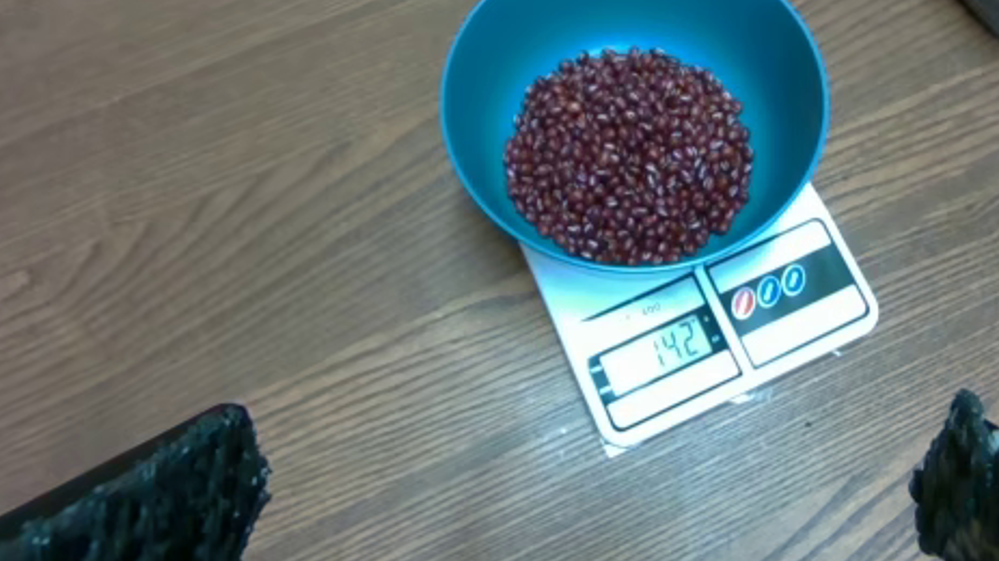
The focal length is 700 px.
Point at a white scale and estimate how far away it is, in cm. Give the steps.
Position in the image: (680, 337)
Opposite edges: (567, 353), (840, 235)
Size in the image = √((840 − 567)² + (353 − 235)²) = 297 px
Real size ≈ 15.2 cm
Depth = focal length × real size / size in the image = 700 × 15.2 / 297 = 35.8 cm
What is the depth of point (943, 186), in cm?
39.3
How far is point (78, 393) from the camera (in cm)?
35.5
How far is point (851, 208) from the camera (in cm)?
38.9
